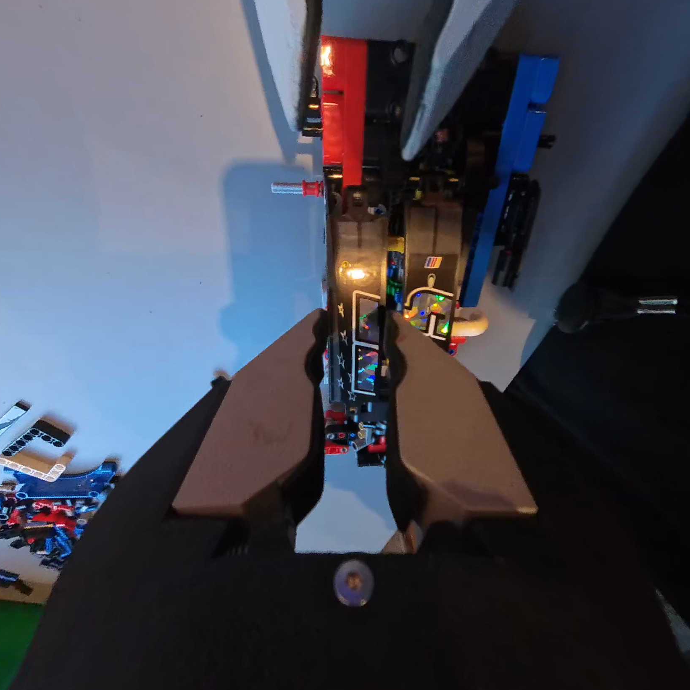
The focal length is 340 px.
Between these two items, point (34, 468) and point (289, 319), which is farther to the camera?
point (34, 468)

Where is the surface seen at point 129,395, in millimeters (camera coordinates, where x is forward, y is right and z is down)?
(243, -150, 35)

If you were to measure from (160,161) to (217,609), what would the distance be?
19.2 centimetres

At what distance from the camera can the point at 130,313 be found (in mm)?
212

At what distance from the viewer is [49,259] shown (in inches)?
7.54

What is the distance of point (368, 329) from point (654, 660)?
0.114 metres

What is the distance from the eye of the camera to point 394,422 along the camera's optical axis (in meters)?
0.081

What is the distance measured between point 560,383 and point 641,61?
0.588 feet

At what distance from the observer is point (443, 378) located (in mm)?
94

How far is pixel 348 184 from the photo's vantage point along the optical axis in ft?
0.445

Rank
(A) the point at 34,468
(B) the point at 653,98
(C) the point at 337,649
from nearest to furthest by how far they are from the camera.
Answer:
(C) the point at 337,649, (B) the point at 653,98, (A) the point at 34,468

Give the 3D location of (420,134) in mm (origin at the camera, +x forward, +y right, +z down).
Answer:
(98, 23, -62)

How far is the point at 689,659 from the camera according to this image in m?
0.169

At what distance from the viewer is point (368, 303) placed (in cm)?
13.8

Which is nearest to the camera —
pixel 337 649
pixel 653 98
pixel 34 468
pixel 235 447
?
pixel 337 649

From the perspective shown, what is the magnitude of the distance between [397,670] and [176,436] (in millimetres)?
62

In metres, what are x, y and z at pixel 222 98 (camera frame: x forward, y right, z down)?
(0.160, -0.056, -0.115)

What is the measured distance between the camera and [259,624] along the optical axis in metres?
0.046

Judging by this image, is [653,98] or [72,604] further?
[653,98]

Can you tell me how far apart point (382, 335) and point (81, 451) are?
264 mm

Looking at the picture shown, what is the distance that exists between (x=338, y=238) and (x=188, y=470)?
94mm

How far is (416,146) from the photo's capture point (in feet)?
0.333

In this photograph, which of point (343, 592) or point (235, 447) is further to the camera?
point (235, 447)
